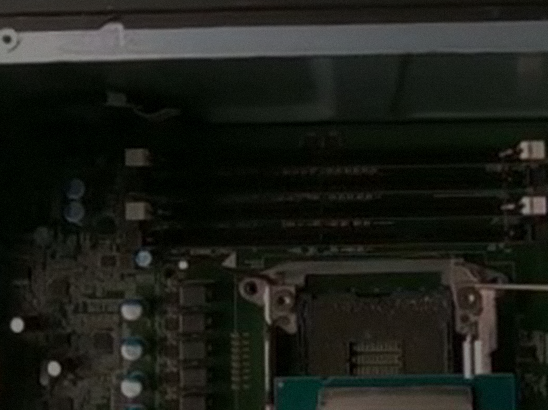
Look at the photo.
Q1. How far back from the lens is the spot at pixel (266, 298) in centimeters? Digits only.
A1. 32.0

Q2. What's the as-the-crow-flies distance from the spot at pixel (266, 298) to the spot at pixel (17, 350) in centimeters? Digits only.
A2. 9.8

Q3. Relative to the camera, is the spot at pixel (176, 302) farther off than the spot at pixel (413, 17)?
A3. Yes

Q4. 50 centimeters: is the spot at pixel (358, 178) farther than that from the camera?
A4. No

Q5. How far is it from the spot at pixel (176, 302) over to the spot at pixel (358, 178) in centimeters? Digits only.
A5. 8.5

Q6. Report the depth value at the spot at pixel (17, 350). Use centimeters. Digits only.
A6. 33.0

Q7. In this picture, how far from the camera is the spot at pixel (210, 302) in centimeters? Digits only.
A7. 32.5

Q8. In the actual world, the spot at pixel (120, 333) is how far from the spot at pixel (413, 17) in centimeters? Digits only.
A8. 19.9

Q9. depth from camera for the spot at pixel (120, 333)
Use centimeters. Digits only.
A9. 32.8

